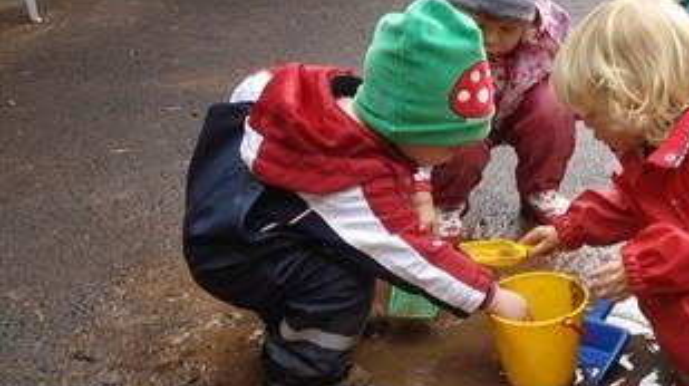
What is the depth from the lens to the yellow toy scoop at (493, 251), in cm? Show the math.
Edge pixels: (459, 248), (528, 248)
Actual size across the view ≈ 16.7 cm
Size in the image = 528 - 459 = 69 px
Focal length ≈ 1270 px
Distance from the camera = focal length * actual size / size in the image = 1270 * 16.7 / 69 = 307.4 cm
